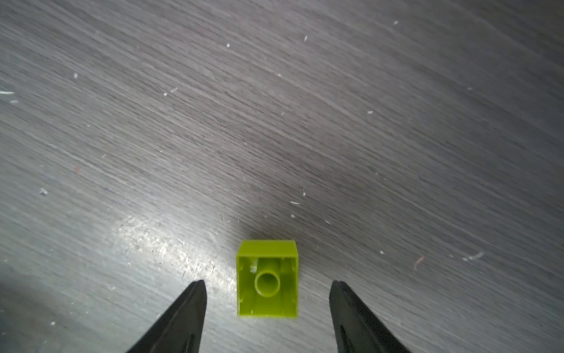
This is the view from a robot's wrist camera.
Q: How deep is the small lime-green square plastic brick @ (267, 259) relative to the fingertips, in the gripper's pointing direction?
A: Estimated 1.2 centimeters.
